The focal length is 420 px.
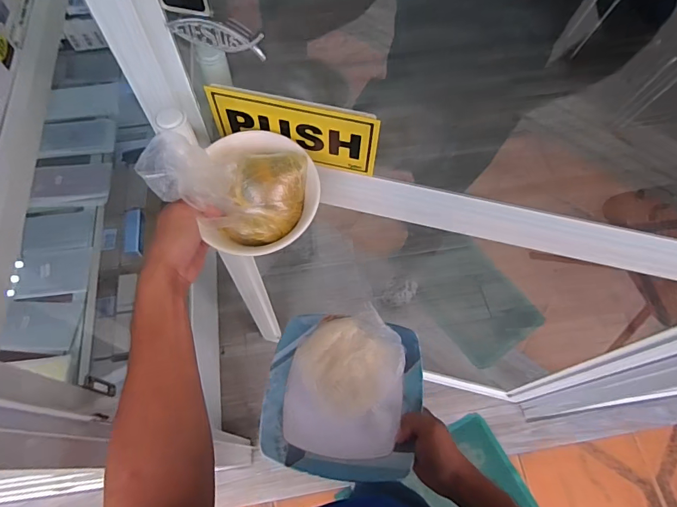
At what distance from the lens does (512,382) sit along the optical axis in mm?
1408

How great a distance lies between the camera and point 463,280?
5.189 ft

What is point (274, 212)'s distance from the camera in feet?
1.608

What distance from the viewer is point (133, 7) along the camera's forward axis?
38.8cm

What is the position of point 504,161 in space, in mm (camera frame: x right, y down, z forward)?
(707, -391, 1782)

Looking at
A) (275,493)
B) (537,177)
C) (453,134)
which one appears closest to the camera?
(275,493)

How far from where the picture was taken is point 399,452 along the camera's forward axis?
21.08 inches

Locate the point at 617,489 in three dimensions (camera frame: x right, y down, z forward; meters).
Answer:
(0.845, 0.715, 1.265)

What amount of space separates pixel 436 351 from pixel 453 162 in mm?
989

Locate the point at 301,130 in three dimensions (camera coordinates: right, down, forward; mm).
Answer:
(-44, -146, 495)

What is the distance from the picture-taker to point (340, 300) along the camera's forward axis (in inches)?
62.64

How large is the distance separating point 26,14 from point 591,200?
5.938 ft

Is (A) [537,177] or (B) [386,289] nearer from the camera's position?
(B) [386,289]

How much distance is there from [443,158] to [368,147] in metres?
1.685

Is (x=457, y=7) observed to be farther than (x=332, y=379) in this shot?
Yes

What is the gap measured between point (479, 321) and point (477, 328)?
0.028m

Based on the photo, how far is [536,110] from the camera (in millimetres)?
1904

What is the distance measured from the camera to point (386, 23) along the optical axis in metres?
2.017

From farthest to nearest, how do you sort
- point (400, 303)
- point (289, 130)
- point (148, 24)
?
point (400, 303), point (289, 130), point (148, 24)

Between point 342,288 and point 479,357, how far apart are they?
1.788ft

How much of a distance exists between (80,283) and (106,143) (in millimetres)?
308

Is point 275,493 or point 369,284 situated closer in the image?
point 275,493

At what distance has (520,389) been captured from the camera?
136.3 cm
